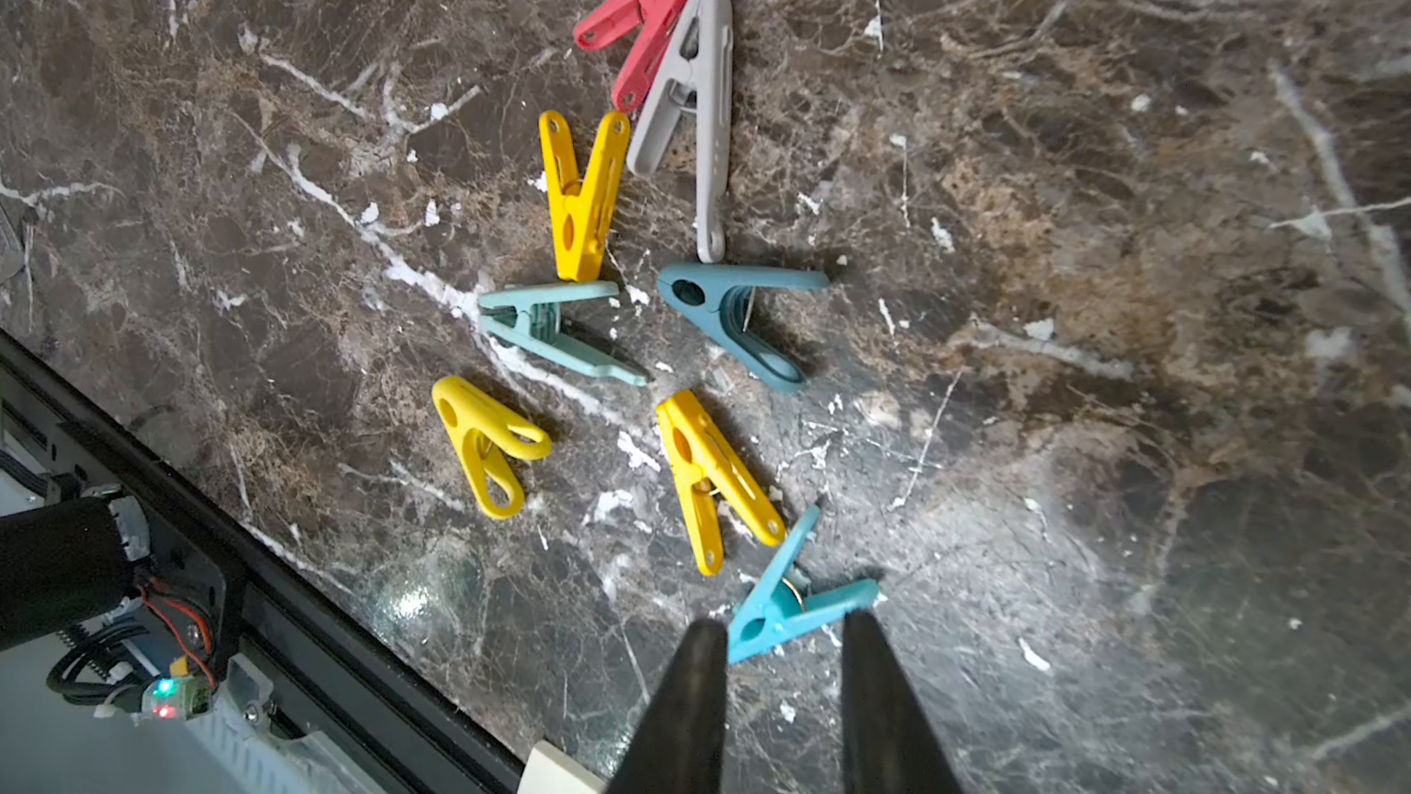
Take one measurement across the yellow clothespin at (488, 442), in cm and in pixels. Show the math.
Physical size ~ 3.2 cm
Opposite edges: (458, 455), (533, 424)
Apparent size = sqrt((533 - 458)**2 + (455 - 424)**2) = 81 px
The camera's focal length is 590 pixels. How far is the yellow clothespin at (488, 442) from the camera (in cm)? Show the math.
Distance from the camera = focal length * physical size / apparent size = 590 * 3.2 / 81 = 23.3 cm
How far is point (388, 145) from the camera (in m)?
0.252
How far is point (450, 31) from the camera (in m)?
0.235
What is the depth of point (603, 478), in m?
0.218
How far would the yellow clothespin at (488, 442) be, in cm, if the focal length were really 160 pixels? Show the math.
Distance from the camera = focal length * physical size / apparent size = 160 * 3.2 / 81 = 6.3 cm
